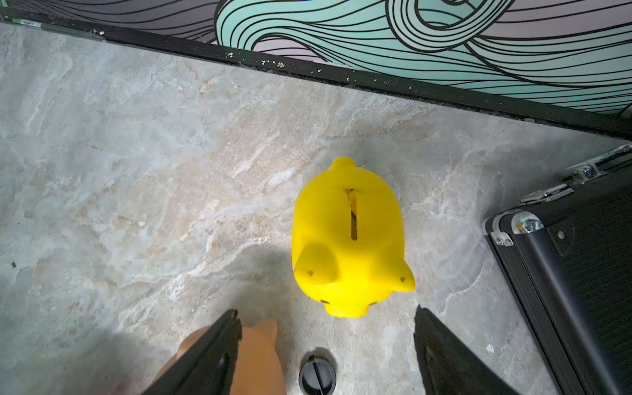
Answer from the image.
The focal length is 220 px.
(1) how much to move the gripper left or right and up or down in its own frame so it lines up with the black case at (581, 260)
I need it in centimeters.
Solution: Right by 22.1 cm and down by 4.4 cm
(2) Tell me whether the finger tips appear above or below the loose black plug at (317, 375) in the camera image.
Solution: Above
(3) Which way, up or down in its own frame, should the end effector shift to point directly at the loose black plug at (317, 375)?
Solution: Down
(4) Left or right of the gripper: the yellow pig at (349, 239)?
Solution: Right
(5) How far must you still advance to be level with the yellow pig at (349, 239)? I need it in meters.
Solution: 0.064 m
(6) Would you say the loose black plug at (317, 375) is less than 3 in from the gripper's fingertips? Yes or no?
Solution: No
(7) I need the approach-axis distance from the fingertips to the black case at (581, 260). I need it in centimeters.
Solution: 8.6 cm
